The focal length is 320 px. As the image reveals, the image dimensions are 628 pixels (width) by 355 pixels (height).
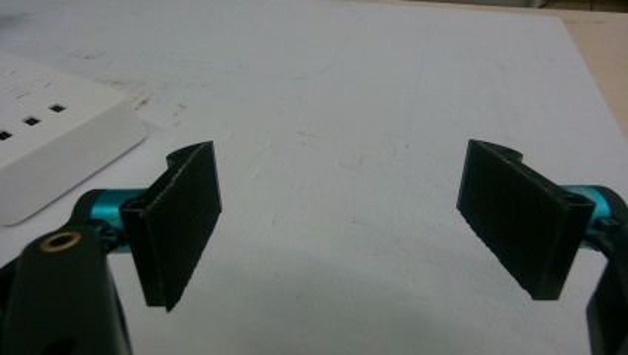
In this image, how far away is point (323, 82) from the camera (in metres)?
0.248

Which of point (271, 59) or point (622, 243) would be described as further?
point (271, 59)

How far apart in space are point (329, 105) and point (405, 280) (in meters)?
0.134

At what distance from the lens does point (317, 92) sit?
0.237 meters

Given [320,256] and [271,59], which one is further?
[271,59]

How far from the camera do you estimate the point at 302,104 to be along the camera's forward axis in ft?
0.741

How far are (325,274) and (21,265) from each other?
97 millimetres

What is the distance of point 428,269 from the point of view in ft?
0.430

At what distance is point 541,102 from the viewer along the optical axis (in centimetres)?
21.3

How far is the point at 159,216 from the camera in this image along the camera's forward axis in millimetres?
72

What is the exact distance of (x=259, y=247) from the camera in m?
0.143

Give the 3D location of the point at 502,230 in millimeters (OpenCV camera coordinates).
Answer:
(51, 14, 87)

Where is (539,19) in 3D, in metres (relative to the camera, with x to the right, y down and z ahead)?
(0.226, -0.157, 0.319)

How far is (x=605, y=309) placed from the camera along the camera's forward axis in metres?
0.061

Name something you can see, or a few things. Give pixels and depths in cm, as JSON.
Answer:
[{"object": "strip", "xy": [52, 148], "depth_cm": 15.9}]

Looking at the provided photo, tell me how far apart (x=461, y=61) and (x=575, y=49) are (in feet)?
0.326

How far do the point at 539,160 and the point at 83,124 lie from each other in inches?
9.64
